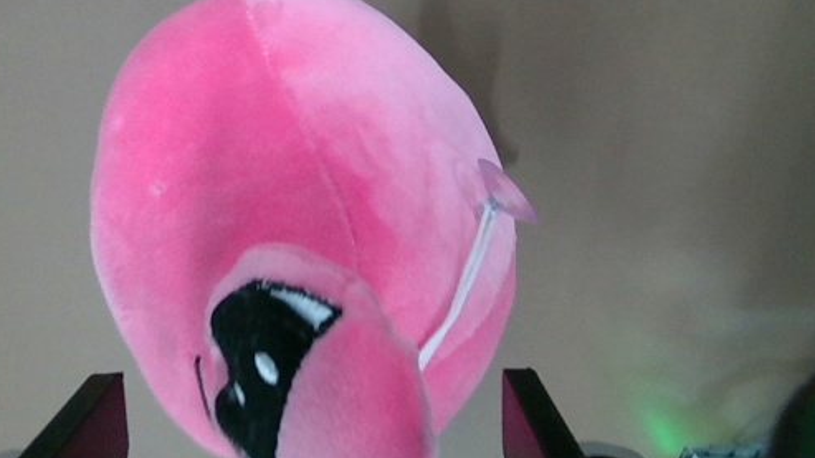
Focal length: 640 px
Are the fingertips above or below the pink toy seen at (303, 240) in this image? In the image, the fingertips are below the pink toy seen at (303, 240).
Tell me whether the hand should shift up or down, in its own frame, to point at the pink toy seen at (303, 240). Move the gripper up.
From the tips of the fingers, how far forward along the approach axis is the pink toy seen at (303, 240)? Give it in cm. Around 5.4 centimeters to go.
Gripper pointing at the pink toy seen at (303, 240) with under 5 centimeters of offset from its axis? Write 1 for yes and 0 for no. 1
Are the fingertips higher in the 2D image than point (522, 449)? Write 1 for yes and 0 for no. 1.
